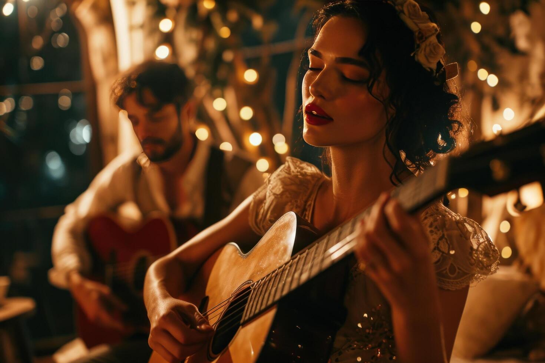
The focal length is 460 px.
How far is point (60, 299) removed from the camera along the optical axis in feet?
11.6

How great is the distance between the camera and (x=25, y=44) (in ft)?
10.7

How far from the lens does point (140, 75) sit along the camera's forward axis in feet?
3.66

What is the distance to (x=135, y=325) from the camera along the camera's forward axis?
202 centimetres

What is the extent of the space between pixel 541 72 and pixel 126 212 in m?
2.40

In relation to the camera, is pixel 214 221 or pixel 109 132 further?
pixel 109 132

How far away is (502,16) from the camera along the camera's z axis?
7.53ft

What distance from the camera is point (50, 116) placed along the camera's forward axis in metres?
3.49

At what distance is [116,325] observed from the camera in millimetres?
2035

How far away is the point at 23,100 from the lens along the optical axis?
11.2 ft

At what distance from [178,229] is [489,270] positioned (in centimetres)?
134

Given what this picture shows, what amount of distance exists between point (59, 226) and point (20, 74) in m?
1.67

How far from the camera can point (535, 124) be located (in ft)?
1.74

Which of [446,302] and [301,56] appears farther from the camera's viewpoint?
[301,56]

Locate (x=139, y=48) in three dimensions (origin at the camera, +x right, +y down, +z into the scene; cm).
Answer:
(-82, -83, 285)

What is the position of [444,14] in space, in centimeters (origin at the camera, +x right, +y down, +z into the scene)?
(84, -82, 225)

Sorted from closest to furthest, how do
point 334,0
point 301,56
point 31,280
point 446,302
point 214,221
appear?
point 446,302 → point 334,0 → point 301,56 → point 214,221 → point 31,280

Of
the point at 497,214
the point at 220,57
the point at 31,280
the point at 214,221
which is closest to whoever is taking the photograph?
the point at 214,221

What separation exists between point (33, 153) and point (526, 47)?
129 inches

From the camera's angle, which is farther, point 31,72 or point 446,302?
point 31,72

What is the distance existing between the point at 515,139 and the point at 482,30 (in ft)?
6.64

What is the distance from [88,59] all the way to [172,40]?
0.85 metres

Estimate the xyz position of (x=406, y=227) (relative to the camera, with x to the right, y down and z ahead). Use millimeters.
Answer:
(172, 59, 590)
